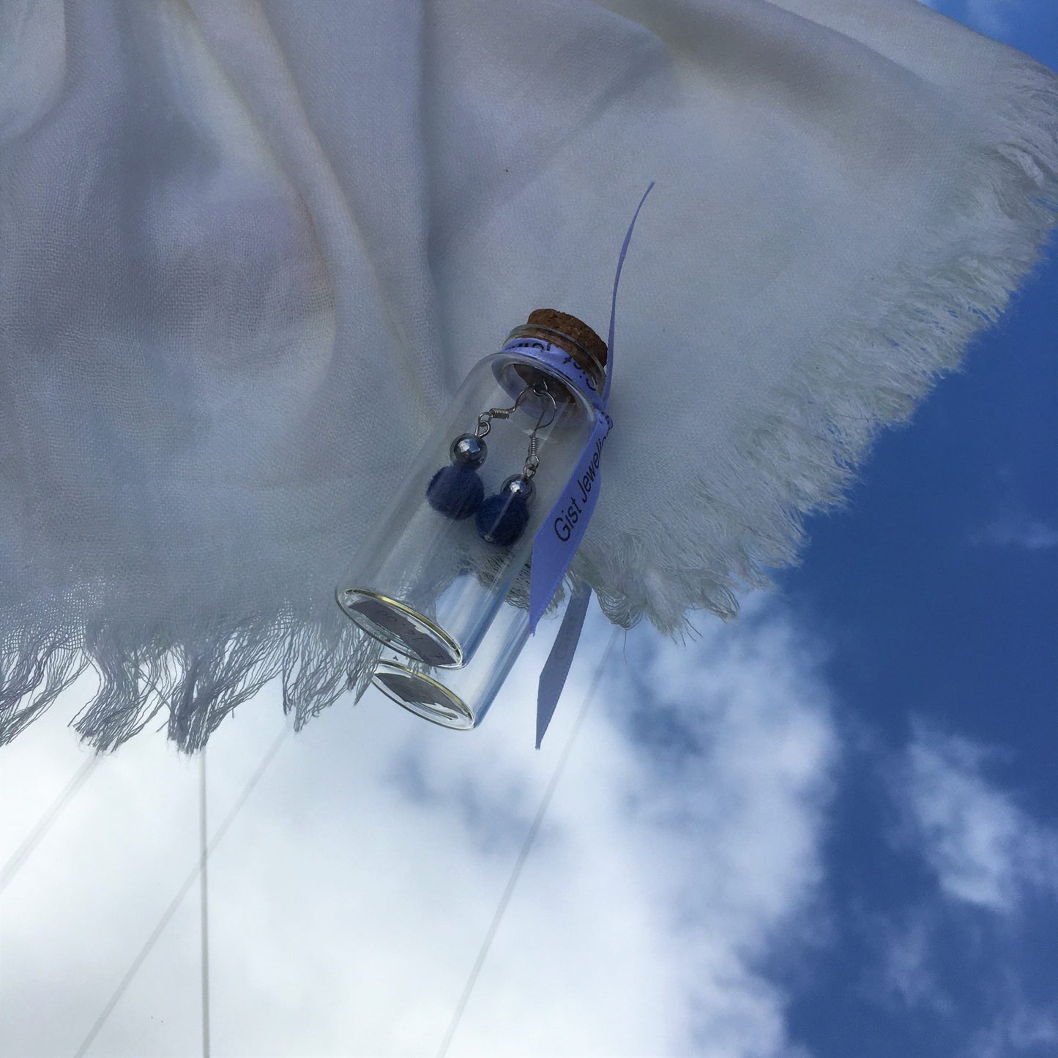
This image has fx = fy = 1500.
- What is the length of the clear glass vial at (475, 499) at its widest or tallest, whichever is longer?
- 7.9 centimetres
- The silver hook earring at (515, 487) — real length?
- 3.4 centimetres
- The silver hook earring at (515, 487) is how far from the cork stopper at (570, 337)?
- 3.4 centimetres
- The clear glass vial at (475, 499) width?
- 3.0 centimetres
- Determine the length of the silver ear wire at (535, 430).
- 2.0 centimetres
